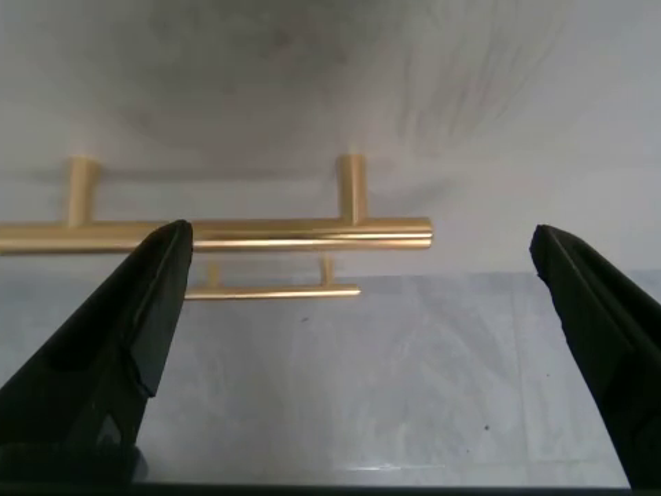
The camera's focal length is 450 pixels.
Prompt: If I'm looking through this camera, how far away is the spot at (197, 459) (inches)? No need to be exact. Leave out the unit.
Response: 21

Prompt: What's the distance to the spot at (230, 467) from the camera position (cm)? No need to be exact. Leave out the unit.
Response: 53

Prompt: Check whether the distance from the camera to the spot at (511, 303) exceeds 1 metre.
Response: No

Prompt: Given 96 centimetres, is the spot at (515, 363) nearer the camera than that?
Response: Yes

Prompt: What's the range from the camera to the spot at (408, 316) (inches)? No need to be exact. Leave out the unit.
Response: 22

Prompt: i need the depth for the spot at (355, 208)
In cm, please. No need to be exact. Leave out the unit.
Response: 18

